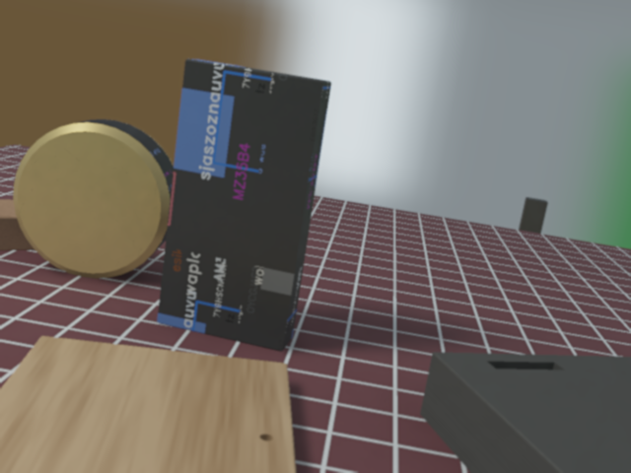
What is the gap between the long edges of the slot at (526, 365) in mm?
around 7 mm
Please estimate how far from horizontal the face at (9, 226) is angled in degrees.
around 90 deg
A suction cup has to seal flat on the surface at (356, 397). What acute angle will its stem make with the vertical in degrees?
around 0 deg
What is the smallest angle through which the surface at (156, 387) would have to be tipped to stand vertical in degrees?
around 90 deg
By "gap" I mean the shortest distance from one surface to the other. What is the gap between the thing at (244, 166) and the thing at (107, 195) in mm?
around 33 mm
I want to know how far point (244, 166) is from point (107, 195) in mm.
around 98 mm
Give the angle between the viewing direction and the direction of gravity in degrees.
around 77 deg
